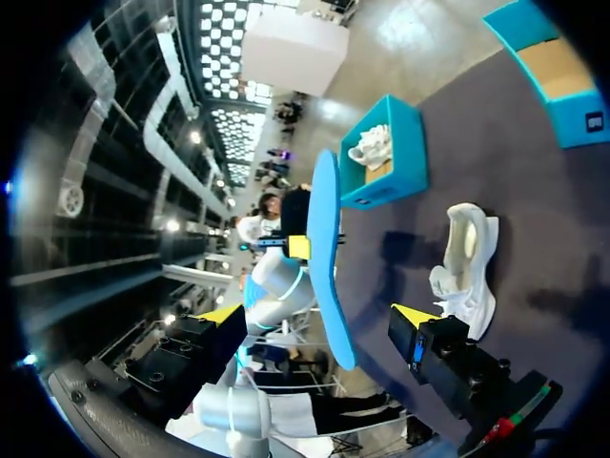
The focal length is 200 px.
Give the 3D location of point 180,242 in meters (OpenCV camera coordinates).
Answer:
(-5.111, 0.303, 6.189)

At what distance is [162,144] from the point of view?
4.222m

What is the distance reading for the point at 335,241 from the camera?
17.1 cm

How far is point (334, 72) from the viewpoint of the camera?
14.086ft

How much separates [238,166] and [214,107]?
2.683 m

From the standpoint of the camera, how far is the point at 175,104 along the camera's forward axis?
4152 millimetres

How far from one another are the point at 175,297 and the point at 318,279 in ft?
25.930

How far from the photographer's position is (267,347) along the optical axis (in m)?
2.695

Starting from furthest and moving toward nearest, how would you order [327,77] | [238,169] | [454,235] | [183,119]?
[238,169] > [183,119] > [327,77] > [454,235]

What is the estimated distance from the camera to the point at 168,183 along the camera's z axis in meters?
5.100

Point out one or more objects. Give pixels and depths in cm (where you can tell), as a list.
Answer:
- shoe (467, 262)
- insole (324, 258): 18.5 cm

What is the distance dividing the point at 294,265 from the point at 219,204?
775.2cm

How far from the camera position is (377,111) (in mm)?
576

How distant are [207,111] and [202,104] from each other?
385 mm

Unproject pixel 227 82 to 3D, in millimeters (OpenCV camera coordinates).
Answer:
(-3185, -5318, 4984)

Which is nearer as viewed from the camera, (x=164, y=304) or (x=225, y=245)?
(x=164, y=304)

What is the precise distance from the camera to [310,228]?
22.9 cm

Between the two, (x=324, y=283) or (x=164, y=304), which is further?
(x=164, y=304)
